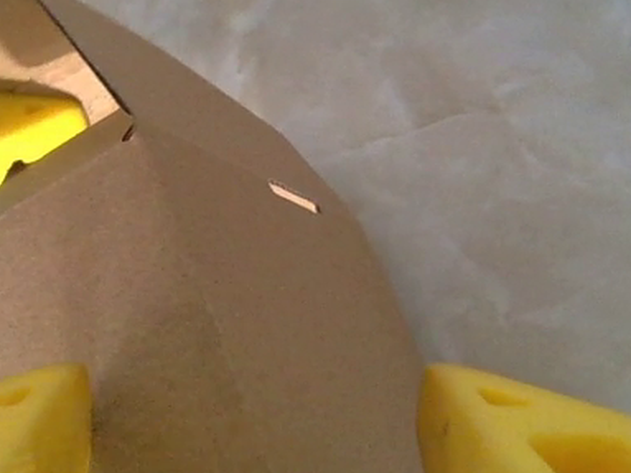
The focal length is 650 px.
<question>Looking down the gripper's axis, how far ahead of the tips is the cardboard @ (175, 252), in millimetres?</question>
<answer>Still 7 mm.</answer>
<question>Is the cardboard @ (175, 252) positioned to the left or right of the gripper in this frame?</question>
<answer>Hmm, left.</answer>
